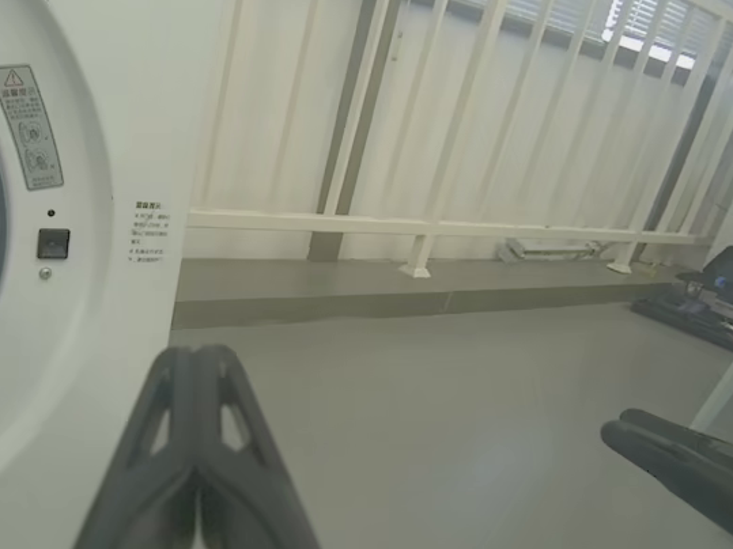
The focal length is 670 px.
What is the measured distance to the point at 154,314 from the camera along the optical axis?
476mm

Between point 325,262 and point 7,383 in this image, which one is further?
point 325,262

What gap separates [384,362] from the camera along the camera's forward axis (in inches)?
59.95

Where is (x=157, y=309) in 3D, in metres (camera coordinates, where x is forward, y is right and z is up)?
(0.475, -0.151, -0.026)

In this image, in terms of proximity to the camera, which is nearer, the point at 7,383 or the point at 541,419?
the point at 7,383

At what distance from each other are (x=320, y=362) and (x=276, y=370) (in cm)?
12.3

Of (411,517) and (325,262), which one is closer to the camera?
(411,517)

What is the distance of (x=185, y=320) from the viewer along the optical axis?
1.411m

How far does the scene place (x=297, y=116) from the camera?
61.75 inches

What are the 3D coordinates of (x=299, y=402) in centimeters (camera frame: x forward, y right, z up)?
(126.0, -12.5, -23.7)

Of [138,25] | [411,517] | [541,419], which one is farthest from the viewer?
[541,419]

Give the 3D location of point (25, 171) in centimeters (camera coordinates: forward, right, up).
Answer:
(38.8, -21.2, 6.4)

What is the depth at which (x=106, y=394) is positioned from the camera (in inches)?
18.74

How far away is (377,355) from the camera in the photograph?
154.2 centimetres

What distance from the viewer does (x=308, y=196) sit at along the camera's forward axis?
1682 millimetres

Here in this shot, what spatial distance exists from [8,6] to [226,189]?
1.173m

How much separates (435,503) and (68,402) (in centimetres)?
74.6

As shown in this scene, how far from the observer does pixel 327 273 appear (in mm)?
1764

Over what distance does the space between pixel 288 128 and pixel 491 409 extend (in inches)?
29.27

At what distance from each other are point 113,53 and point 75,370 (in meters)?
0.224

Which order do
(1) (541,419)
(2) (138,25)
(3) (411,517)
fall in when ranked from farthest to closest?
(1) (541,419), (3) (411,517), (2) (138,25)

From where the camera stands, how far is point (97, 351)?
1.500 feet

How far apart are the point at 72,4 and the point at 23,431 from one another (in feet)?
0.977
